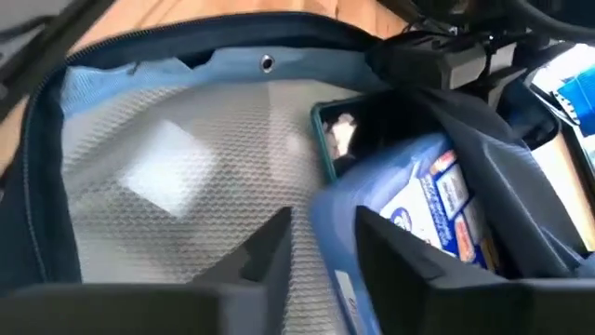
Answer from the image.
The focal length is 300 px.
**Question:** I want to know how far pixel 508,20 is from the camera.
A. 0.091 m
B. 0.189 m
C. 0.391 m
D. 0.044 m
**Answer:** B

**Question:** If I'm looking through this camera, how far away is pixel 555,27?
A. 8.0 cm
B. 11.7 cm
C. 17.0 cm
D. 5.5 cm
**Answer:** C

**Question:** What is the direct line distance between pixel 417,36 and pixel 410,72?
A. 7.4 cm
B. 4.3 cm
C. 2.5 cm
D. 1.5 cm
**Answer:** C

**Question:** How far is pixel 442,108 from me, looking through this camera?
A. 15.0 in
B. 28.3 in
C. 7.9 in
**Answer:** C

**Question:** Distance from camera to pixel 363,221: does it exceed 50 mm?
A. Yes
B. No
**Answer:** A

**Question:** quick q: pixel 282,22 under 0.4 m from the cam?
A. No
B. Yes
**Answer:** B

